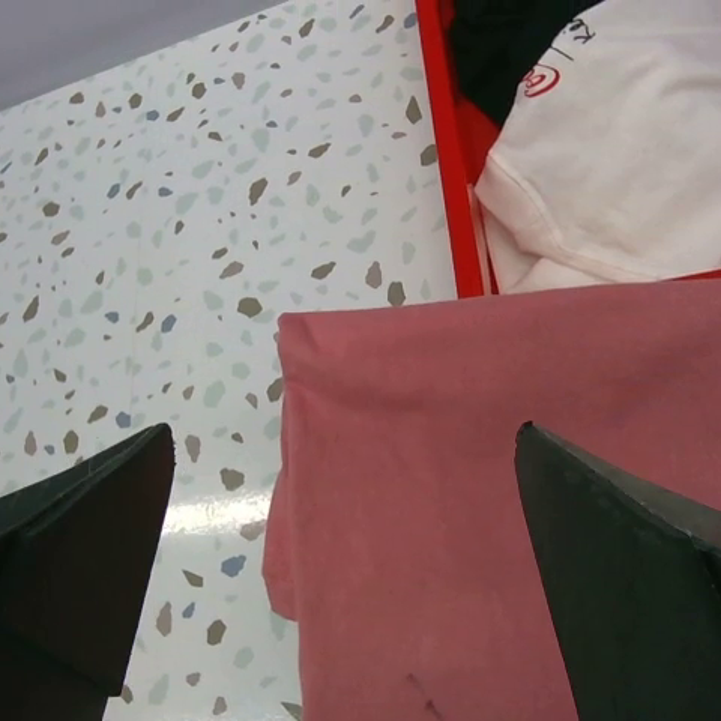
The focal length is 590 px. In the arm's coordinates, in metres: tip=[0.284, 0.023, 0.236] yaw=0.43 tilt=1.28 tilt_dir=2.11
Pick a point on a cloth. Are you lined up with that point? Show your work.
Cloth: pixel (398, 559)
Where the gripper would land if lowered straight down: (450, 517)
Gap right in the picture: about -0.026 m
Gap up in the picture: about -0.019 m
Picture right, in the arm's axes = (cos(yaw), sin(yaw)) = (cos(0.43), sin(0.43)) = (0.909, 0.417)
Picture up, in the arm's axes = (-sin(yaw), cos(yaw)) = (-0.417, 0.909)
Move = gap right * picture right + gap up * picture up = -0.026 * (0.909, 0.417) + (-0.019) * (-0.417, 0.909) = (-0.016, -0.028) m
Target = tip + move = (0.284, 0.023) + (-0.016, -0.028) = (0.268, -0.005) m
Distance to move = sqrt((-0.016)^2 + (-0.028)^2) = 0.032 m
Lined up (within 0.02 m)? 0.032 >= 0.02, so no
